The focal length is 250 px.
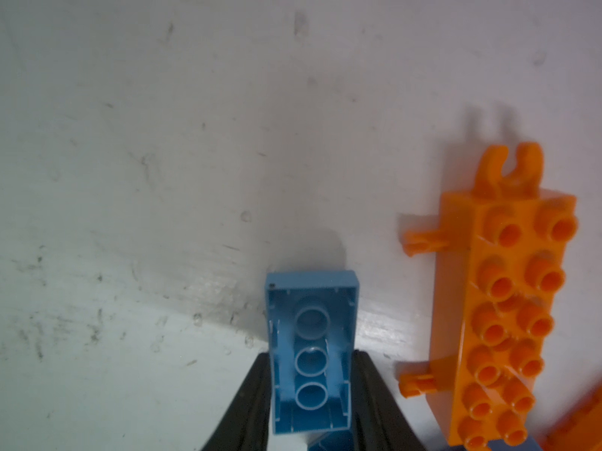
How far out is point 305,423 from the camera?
0.333 ft

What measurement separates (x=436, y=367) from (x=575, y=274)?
0.068 m

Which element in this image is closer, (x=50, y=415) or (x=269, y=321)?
(x=269, y=321)

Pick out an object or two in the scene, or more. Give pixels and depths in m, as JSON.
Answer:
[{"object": "light blue brick", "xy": [311, 320], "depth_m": 0.091}, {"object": "long orange strip", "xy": [505, 312], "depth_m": 0.084}]

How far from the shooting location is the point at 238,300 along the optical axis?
10.0 cm

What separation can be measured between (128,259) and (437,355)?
12.7 centimetres

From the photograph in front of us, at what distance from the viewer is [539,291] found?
7.8cm

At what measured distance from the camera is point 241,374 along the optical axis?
0.111 m

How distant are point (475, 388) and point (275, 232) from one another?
0.309 feet

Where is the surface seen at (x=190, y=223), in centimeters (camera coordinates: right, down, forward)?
(-3.8, -0.1, 9.0)

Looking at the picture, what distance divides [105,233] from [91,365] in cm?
5.6

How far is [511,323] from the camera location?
0.086m

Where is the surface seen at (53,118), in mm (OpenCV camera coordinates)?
(-74, -30, 80)

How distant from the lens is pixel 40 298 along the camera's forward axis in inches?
3.86

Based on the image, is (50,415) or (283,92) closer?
(283,92)

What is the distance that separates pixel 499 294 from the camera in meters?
0.078

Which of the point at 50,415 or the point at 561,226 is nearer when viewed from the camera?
the point at 561,226

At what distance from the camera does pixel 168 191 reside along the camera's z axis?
8.7 cm
